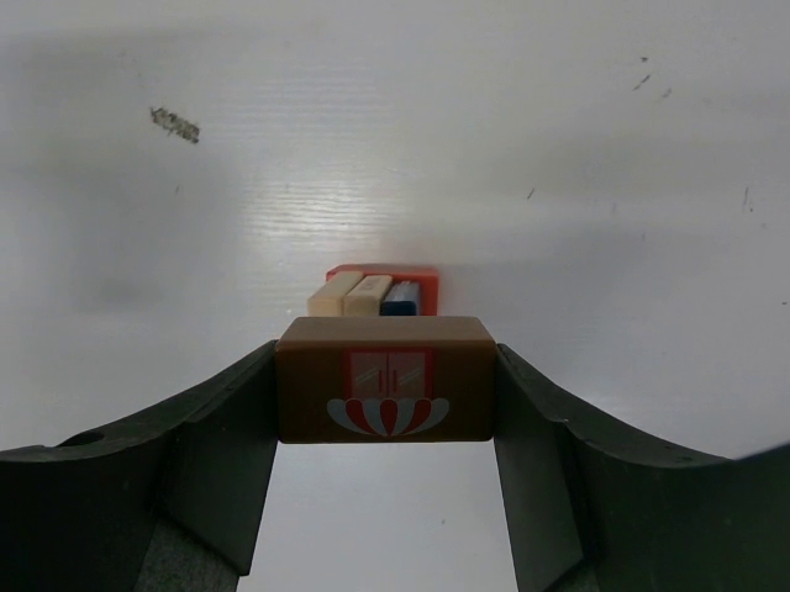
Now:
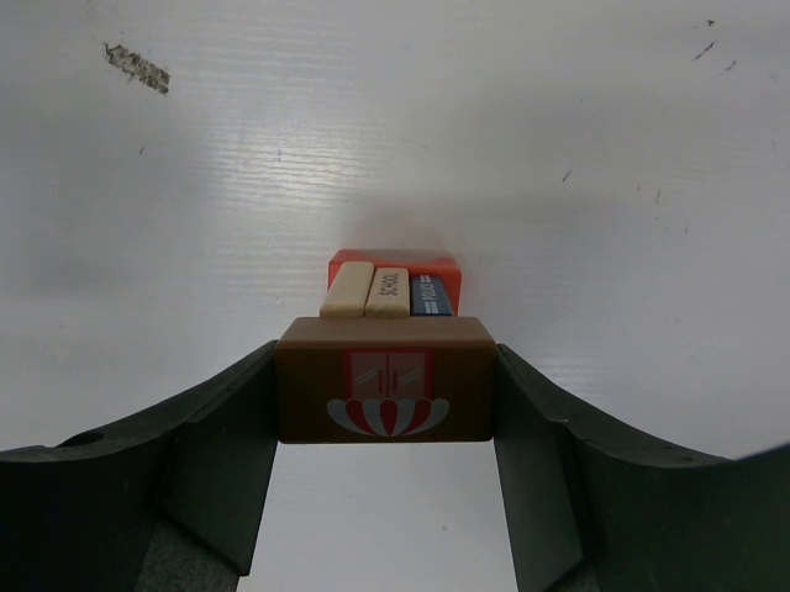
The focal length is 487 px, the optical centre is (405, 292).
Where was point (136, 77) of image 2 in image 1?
[173, 131]
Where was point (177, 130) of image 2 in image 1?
[204, 171]
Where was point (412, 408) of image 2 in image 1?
moved
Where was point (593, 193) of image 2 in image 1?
[556, 207]
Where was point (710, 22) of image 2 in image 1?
[643, 59]
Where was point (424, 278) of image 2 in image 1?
[407, 282]
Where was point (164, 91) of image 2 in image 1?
[195, 142]
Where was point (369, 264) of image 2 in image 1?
[360, 273]
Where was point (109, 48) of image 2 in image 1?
[153, 111]
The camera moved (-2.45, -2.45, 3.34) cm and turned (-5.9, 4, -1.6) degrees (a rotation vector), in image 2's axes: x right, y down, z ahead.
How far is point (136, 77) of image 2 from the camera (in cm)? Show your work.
Match in image 1: (173, 131)
Lens distortion: small
Without the rotation = (173, 131) rotated by (5.9, -4, 1.6) degrees = (124, 58)
Parallax in y = 58 - 77 = -19 px
Pixels from centre = 58 - 292 = -234 px
Depth = (focal length * move down - pixels from centre * move ahead) / parallax = (487 * (-2.45) - (-234) * 3.34) / (-19) = (-1193.15 - (-781.56)) / (-19) = -411.59 / (-19) = 21.7 cm
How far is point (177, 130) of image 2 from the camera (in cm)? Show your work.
Match in image 1: (204, 171)
Lens distortion: small
Without the rotation = (204, 171) rotated by (5.9, -4, 1.6) degrees = (160, 105)
Parallax in y = 105 - 130 = -25 px
Pixels from centre = 105 - 292 = -187 px
Depth = (focal length * move down - pixels from centre * move ahead) / parallax = (487 * (-2.45) - (-187) * 3.34) / (-25) = (-1193.15 - (-624.58)) / (-25) = -568.57 / (-25) = 22.7 cm
